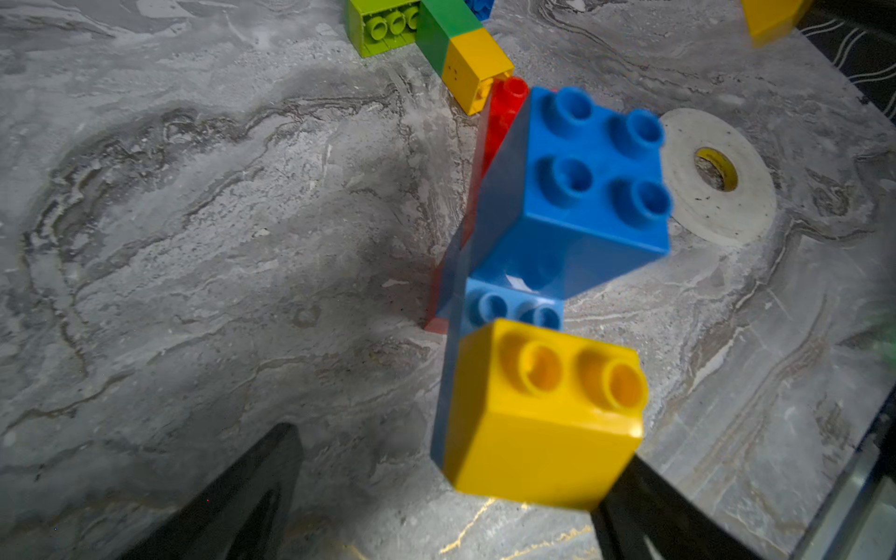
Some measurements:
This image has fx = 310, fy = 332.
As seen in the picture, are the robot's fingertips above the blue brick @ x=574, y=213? no
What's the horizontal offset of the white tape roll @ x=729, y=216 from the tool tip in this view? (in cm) right: 22.8 cm
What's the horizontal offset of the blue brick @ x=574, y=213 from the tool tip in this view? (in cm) right: 2.6 cm
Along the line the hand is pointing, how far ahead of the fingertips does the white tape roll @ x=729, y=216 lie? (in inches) 6.8 in
